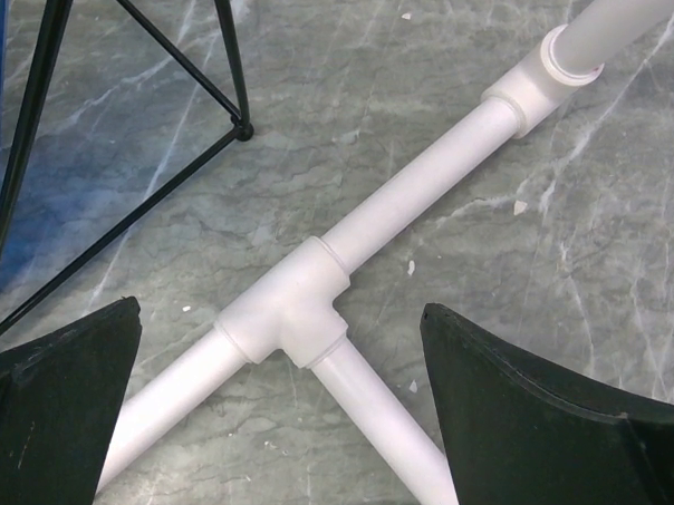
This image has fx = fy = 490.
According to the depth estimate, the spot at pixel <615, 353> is 29 cm from the camera.
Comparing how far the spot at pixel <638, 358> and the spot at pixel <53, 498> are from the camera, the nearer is the spot at pixel <53, 498>.
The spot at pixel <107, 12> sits 28 cm from the camera.
